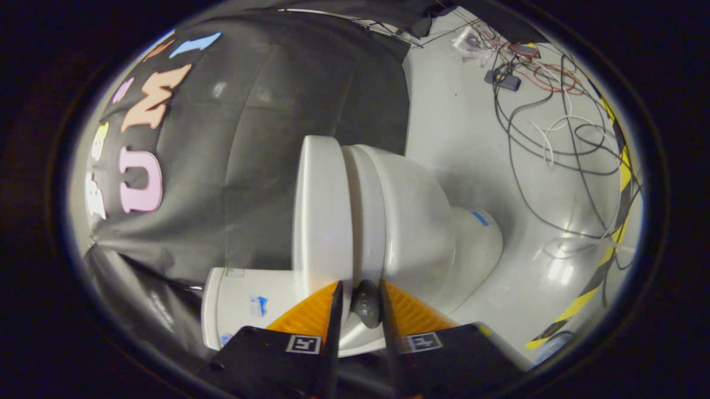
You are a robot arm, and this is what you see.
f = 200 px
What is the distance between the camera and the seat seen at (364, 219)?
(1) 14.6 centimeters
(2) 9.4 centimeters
(1)
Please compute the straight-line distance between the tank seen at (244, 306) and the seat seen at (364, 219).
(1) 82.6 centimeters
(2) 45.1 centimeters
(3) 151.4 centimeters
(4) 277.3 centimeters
(2)
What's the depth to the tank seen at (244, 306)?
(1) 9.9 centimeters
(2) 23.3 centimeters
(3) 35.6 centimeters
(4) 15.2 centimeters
(3)
